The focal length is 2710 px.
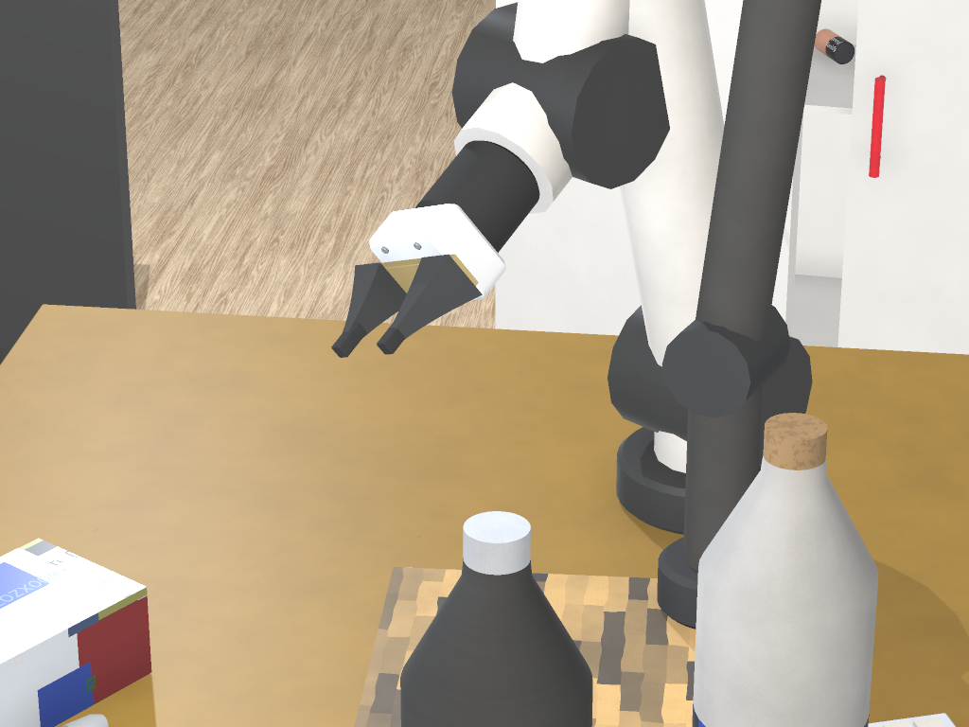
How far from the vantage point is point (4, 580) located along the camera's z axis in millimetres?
1667

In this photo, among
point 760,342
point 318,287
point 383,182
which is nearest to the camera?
point 760,342

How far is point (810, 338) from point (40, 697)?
1.556m

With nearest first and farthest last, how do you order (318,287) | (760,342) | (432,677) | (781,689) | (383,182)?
(432,677) → (781,689) → (760,342) → (318,287) → (383,182)

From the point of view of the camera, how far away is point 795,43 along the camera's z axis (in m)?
1.571

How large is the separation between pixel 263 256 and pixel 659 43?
7.763ft

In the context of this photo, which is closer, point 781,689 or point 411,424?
point 781,689

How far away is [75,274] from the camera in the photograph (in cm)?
356.4

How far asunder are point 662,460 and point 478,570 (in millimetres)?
683

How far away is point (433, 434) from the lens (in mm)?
1992

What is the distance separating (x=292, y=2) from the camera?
513.1cm

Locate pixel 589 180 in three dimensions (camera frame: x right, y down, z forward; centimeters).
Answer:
(6.4, -11.2, 166.4)

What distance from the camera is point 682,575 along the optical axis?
1729 millimetres

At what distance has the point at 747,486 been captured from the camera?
170.8 centimetres

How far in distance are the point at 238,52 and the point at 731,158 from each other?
10.914 ft

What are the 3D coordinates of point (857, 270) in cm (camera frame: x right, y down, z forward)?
(40.2, -10.0, 292.0)

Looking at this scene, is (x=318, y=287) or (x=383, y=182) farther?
(x=383, y=182)

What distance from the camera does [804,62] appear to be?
1582 millimetres

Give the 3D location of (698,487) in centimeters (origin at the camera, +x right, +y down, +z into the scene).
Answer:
(13.5, 7.8, 171.0)

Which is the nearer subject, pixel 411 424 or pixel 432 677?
pixel 432 677

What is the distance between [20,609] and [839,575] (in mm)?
564

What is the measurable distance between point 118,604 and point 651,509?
39.7 cm

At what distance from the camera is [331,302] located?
12.602ft
